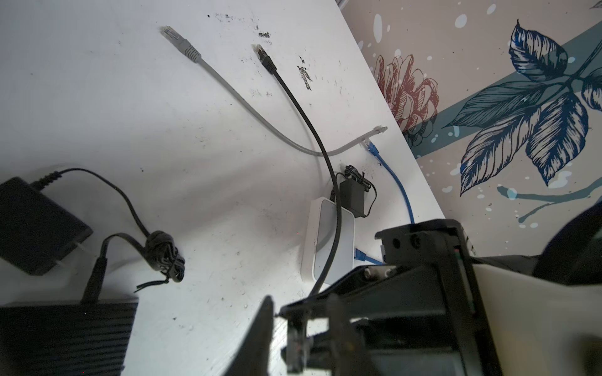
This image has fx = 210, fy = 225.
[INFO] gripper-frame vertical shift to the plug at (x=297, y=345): 1.2 cm down.
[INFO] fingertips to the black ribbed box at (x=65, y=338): 13.6 cm left, 4.3 cm down, 1.2 cm forward.
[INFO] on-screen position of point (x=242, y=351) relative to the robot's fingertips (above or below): Below.
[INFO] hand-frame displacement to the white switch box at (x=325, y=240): 3.6 cm right, 9.4 cm down, 14.8 cm forward.
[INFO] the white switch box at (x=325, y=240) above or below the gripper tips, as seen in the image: Above.
